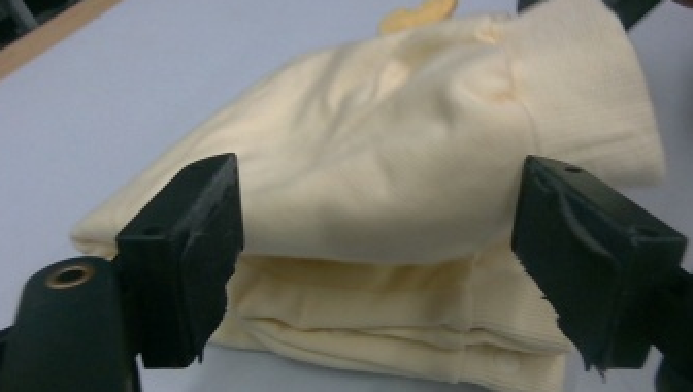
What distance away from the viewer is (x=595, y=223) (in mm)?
77

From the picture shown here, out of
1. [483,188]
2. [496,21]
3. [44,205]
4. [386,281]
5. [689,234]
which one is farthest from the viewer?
[44,205]

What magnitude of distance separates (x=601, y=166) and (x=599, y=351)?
57mm

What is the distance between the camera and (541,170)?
94 millimetres

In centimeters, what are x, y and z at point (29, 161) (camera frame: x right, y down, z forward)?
(-20.6, -2.2, 29.0)

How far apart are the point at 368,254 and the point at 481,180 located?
4.0 cm

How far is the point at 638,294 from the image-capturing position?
0.069 metres

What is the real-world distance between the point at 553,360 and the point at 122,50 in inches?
15.25

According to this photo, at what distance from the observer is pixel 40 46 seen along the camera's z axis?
0.445m

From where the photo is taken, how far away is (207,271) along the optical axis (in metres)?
0.082

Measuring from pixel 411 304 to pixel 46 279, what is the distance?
0.388 ft

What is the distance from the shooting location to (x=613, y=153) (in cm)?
11.3

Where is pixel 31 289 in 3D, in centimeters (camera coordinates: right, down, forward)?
(-4.9, 1.5, 6.9)

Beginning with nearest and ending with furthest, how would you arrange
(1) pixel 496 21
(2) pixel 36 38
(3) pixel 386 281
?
(1) pixel 496 21 < (3) pixel 386 281 < (2) pixel 36 38

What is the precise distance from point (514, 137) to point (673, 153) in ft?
0.616

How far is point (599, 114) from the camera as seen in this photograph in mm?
113

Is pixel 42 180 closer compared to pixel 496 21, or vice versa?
pixel 496 21

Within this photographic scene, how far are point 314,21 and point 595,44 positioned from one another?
0.951 ft

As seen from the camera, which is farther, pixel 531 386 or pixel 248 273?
pixel 248 273

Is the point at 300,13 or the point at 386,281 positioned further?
the point at 300,13

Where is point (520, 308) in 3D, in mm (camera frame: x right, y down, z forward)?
(58, 38, 148)

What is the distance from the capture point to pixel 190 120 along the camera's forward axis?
0.301m

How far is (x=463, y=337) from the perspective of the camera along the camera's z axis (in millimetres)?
153
